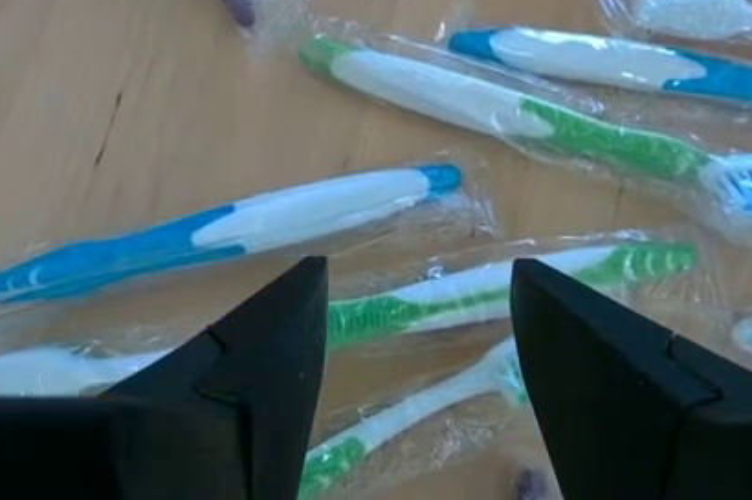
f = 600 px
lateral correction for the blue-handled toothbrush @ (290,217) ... left
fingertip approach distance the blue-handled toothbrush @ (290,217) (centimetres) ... 3.9
